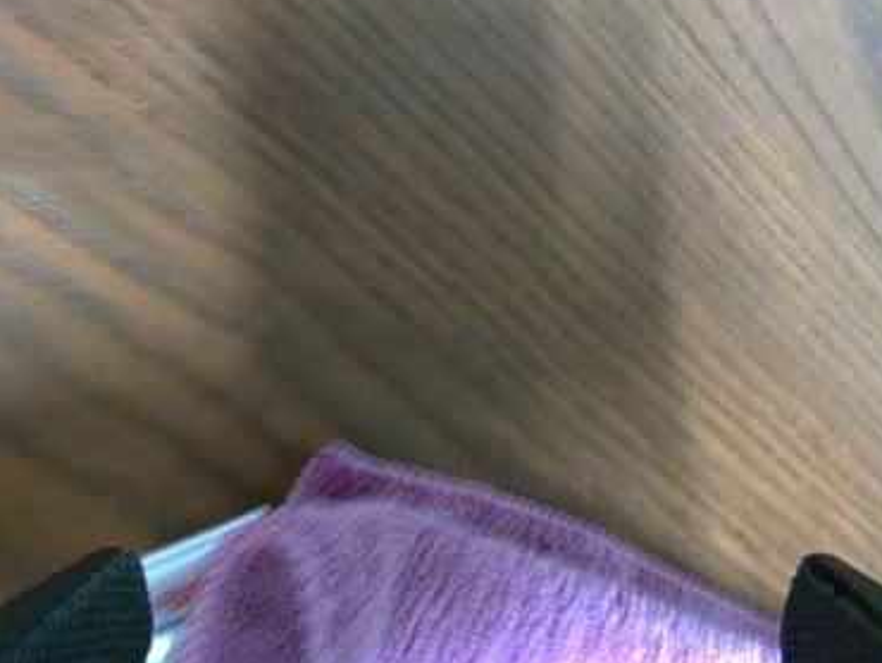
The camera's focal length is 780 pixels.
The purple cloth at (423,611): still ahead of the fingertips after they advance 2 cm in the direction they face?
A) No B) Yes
B) Yes
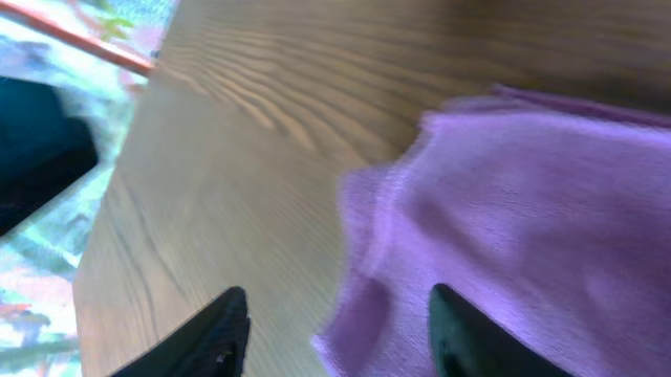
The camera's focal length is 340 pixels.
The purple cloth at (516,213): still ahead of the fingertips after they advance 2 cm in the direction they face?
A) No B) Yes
B) Yes
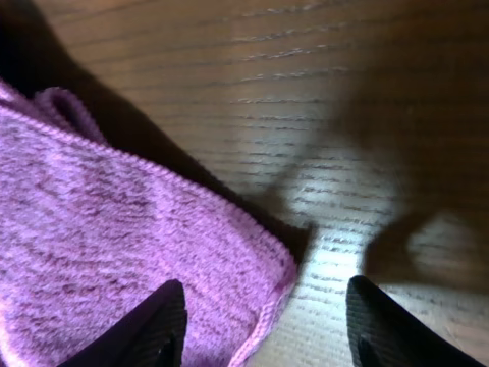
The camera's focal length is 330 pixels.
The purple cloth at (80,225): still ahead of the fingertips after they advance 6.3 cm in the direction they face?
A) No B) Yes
A) No
